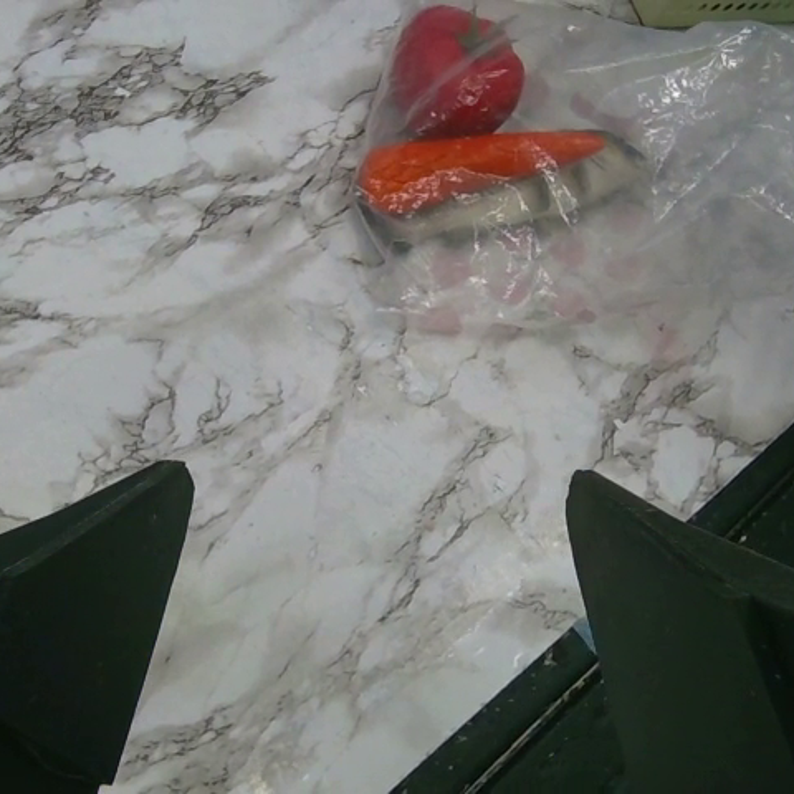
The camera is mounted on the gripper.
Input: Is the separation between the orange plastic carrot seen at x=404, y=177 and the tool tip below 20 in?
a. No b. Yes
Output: b. Yes
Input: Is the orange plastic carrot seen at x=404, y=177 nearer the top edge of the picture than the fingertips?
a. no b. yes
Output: b. yes
